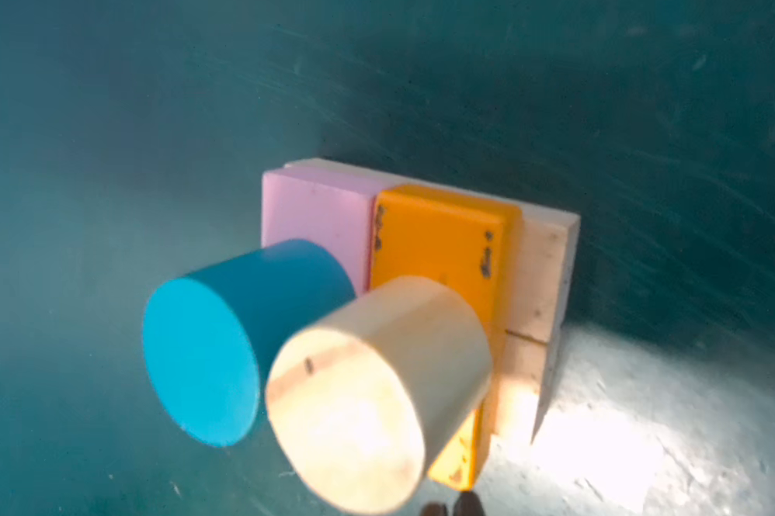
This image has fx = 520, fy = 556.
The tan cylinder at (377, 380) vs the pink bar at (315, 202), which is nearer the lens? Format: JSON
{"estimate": "tan cylinder"}
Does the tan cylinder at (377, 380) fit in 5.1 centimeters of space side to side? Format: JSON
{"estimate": true}
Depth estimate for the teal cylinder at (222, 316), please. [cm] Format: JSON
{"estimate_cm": 8.8}
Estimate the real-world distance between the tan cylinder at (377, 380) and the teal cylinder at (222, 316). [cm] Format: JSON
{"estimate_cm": 3.0}
